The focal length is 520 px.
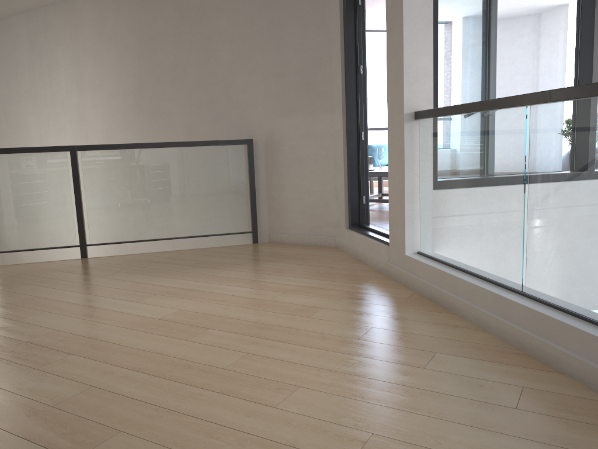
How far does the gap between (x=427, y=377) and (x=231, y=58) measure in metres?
3.85

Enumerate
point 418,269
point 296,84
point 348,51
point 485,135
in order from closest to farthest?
point 485,135
point 418,269
point 348,51
point 296,84

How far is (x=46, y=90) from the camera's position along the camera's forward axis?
21.2 feet

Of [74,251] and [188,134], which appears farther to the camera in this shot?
[74,251]

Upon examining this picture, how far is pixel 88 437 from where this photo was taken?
5.58 feet

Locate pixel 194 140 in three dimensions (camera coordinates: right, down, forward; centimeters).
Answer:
(-109, -87, 536)

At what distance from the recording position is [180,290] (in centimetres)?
345

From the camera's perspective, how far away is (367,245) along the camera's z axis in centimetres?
396

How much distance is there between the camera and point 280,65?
4.72 metres

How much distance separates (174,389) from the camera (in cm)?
201

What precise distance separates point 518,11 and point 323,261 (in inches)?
88.4

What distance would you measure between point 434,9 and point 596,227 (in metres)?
1.86

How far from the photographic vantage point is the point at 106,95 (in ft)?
19.4

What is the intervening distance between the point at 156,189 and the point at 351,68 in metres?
2.05

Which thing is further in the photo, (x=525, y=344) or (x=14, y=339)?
(x=14, y=339)

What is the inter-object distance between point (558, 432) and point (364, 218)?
9.43 feet

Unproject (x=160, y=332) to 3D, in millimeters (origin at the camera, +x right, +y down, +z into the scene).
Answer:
(-710, 554, 2661)

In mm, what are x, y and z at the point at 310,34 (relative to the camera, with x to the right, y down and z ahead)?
(99, -1658, 4516)

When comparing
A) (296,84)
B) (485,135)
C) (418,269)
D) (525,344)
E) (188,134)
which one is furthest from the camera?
(188,134)

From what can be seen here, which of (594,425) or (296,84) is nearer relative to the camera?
(594,425)

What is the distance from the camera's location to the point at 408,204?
130 inches

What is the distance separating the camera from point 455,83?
3443 mm

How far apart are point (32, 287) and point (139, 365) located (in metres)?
1.87
